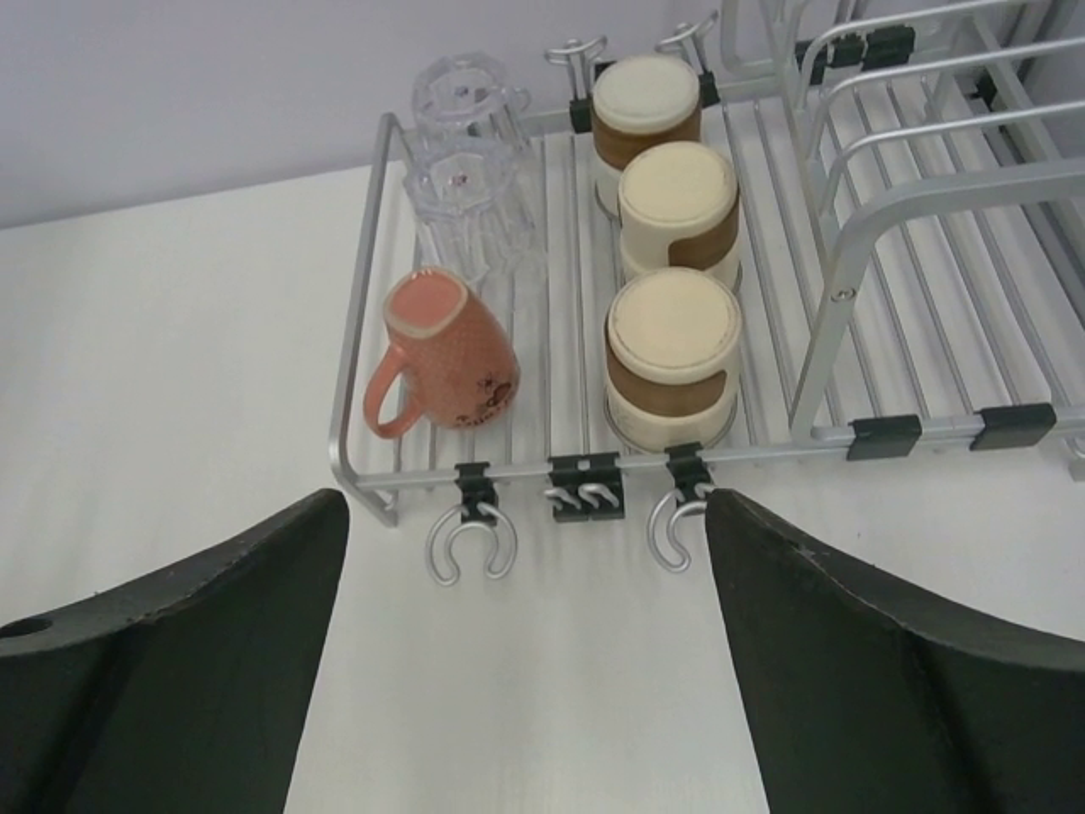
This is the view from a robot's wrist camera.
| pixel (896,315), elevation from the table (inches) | 0.0 |
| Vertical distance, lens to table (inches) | 15.6 |
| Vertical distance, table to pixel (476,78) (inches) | 5.1 |
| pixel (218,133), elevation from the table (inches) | 2.2 |
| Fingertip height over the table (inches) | 10.1 |
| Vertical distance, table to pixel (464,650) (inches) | 0.0 |
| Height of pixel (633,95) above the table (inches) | 5.0 |
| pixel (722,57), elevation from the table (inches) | 3.4 |
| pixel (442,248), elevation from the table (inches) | 4.1 |
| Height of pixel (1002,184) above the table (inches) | 9.4 |
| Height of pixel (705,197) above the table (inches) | 5.0 |
